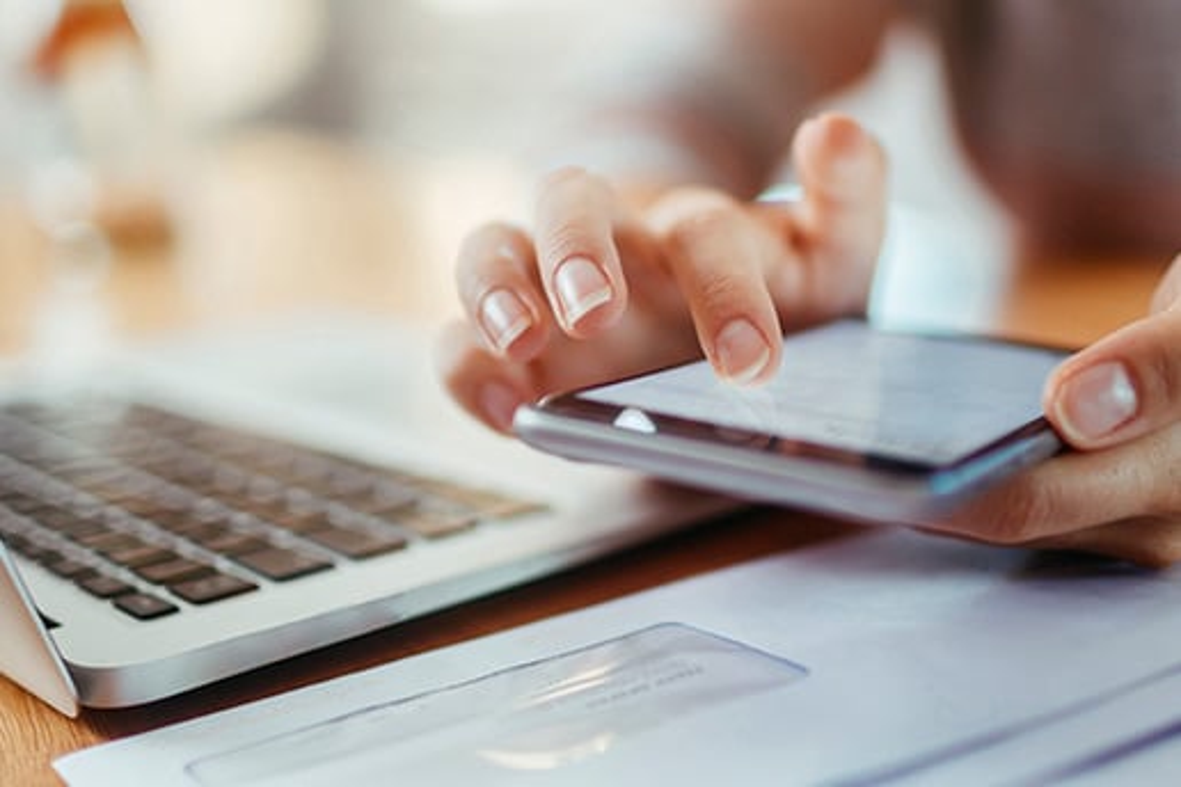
Any idea how far the phone screen at (859, 394) is from the smartphone at (822, 422) (m)? Just the number. -> 0.030
What distance is there between pixel (266, 676) and the keyboard key at (358, 543) (m)? Just the number. -> 0.044
Give me the depth of the phone screen. Give it in m. Just the number. -> 0.414
Pixel (639, 520) and pixel (1172, 396): distance (m)? Just the number. -> 0.110
Find the depth of pixel (266, 676). Give it in m. Just the number. -> 0.395
Which is closer: pixel (639, 520), the smartphone? -> smartphone
How far does the camera sit from pixel (1172, 396) (m)? Just the number. -> 0.389
For this image, is the keyboard key at (358, 543) less than 0.29 meters away from the camera? -> no
